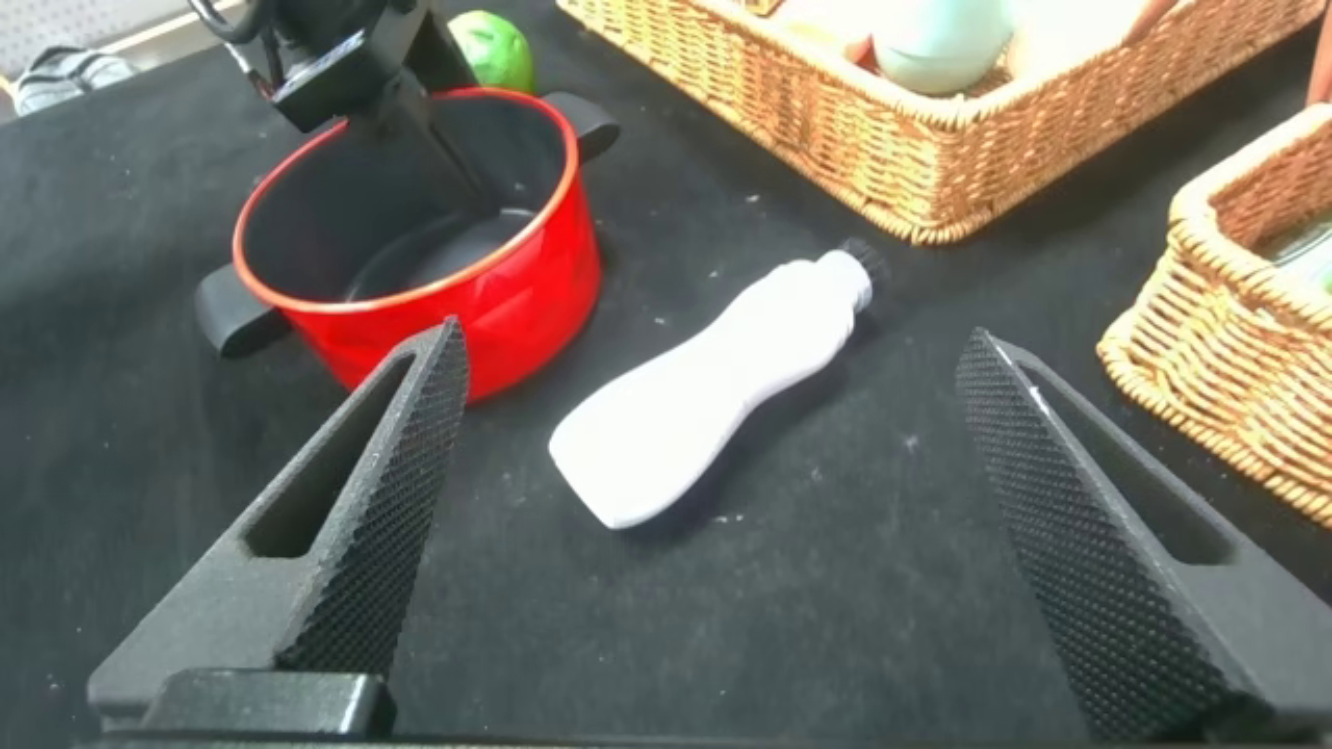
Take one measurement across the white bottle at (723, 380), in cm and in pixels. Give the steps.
Actual size ≈ 14.0 cm
Edge pixels: (577, 490), (867, 273)
Size in pixels = √((867 - 577)² + (490 - 273)²) = 362 px
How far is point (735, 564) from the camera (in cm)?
23.0
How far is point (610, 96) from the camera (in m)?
0.432
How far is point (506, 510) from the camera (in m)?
0.256
